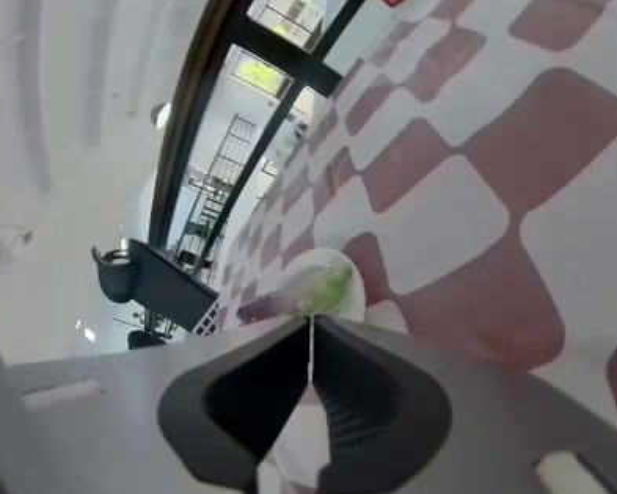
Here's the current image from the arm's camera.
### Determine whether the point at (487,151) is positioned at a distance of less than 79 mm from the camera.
no

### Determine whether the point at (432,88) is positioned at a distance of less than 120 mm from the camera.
no

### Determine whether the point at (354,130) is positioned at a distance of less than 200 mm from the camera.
no

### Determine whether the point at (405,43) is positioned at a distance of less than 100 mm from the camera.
no

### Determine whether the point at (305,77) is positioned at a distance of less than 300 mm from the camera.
no

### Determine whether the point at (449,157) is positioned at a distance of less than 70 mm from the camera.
no

